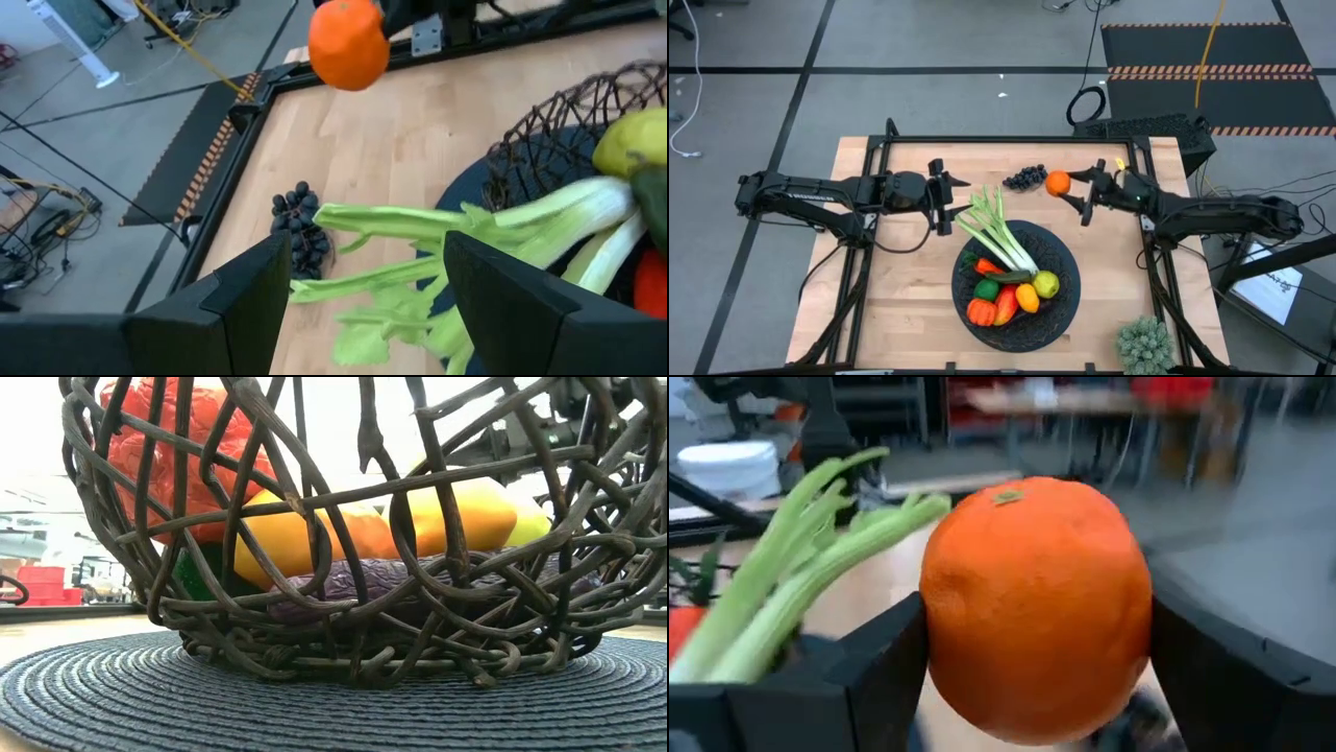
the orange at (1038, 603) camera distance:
8.2 cm
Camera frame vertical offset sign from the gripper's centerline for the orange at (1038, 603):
up
